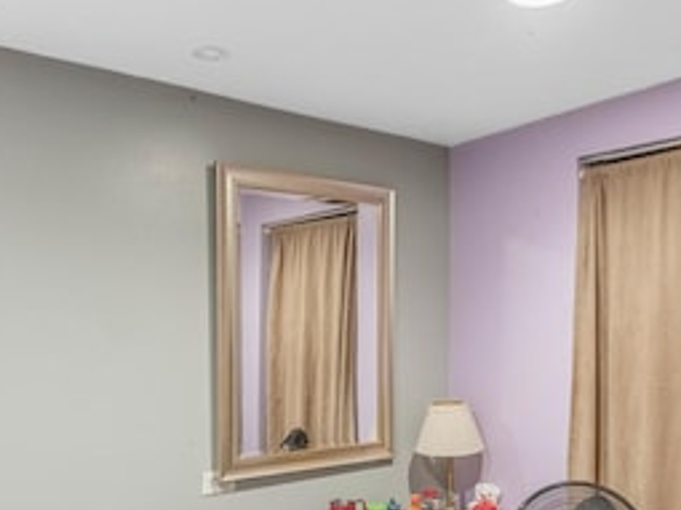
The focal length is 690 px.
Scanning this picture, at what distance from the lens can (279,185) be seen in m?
2.75

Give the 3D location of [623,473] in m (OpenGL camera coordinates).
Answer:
(1.00, -0.83, -2.74)

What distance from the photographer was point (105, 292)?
7.41 ft

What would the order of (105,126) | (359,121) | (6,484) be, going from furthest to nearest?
(359,121) > (105,126) > (6,484)

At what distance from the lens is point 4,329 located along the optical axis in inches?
78.9

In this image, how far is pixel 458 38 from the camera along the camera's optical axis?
89.9 inches

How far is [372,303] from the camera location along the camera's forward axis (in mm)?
3077

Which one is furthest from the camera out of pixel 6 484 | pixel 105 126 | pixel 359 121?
pixel 359 121

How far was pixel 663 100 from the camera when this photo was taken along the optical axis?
2819 millimetres

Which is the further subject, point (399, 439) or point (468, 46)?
point (399, 439)

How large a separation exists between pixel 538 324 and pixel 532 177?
2.01 feet

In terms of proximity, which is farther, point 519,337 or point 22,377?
point 519,337

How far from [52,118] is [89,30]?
0.34 meters

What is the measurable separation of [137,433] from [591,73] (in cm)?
196

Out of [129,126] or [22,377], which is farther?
[129,126]

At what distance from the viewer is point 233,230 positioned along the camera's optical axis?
2.57m

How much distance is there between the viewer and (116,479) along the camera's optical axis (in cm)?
220

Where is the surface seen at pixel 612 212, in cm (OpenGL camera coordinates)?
(97, 13, -291)

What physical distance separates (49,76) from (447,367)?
2151 millimetres

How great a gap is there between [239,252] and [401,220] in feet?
3.03

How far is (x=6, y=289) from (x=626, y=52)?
2.06 m

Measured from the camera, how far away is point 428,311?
10.9 feet

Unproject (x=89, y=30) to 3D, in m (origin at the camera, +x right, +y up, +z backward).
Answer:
(-0.75, 0.65, -2.02)
